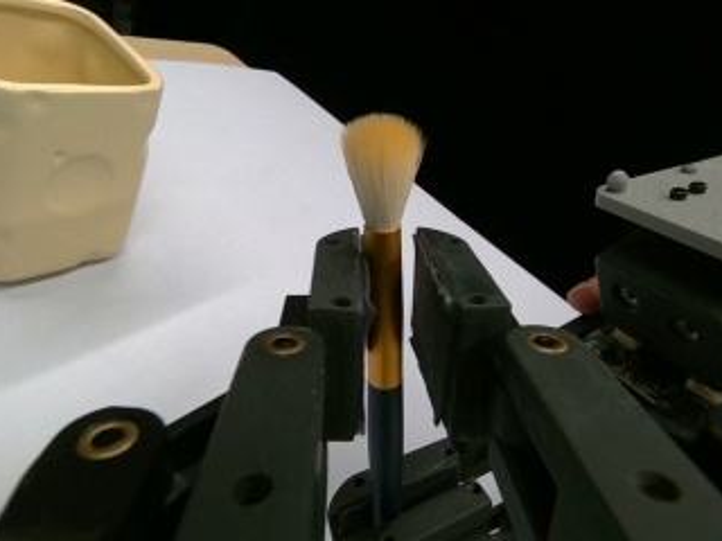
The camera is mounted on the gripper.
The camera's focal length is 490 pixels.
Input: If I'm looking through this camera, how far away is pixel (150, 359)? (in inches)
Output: around 9.6 inches
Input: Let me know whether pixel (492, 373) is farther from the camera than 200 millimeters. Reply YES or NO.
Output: NO
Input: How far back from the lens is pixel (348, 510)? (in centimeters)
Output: around 12.6 centimeters
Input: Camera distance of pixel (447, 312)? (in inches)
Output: around 3.3 inches
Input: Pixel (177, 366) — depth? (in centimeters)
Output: around 24.9 centimeters
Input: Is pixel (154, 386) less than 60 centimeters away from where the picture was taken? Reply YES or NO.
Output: YES
